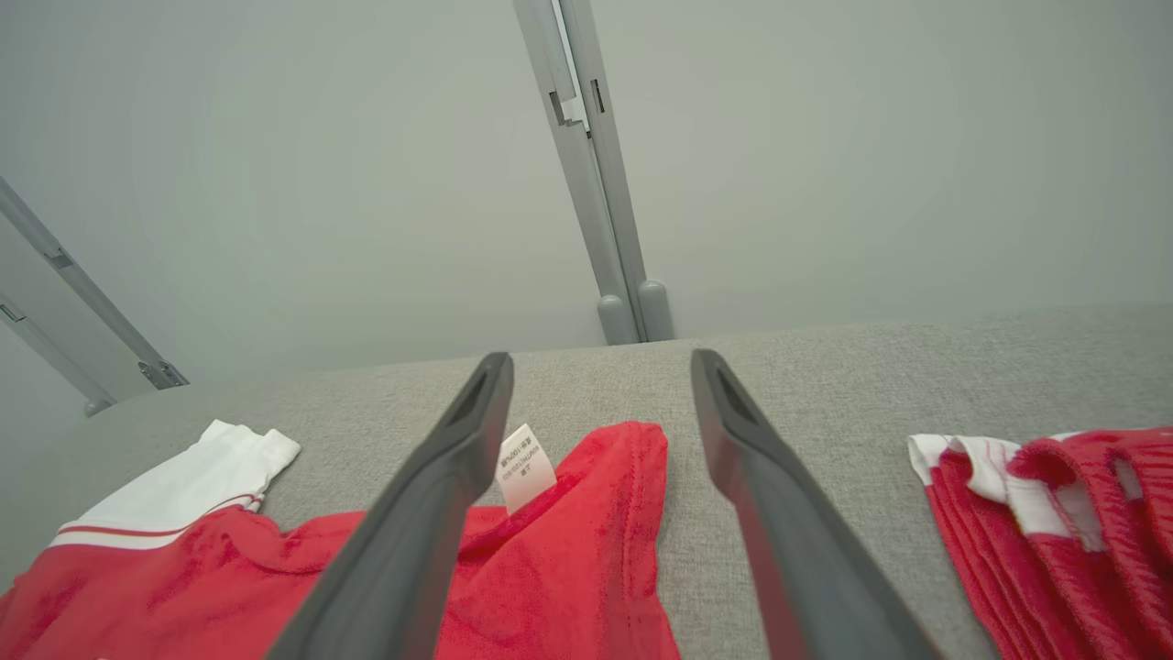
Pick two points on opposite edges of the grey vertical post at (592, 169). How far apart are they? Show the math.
Real span ≈ 7.0 cm
Endpoints: (565, 177), (622, 161)
Span in the image = sqrt((622 - 565)^2 + (177 - 161)^2) = 59 px
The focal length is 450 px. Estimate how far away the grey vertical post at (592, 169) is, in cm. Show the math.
Distance = focal length * real span / span in the image = 450 * 7.0 / 59 = 53.4 cm
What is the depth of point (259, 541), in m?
0.21
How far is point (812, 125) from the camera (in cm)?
46.8
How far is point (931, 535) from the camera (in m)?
0.16
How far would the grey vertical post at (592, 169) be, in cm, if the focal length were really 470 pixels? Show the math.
Distance = focal length * real span / span in the image = 470 * 7.0 / 59 = 55.8 cm
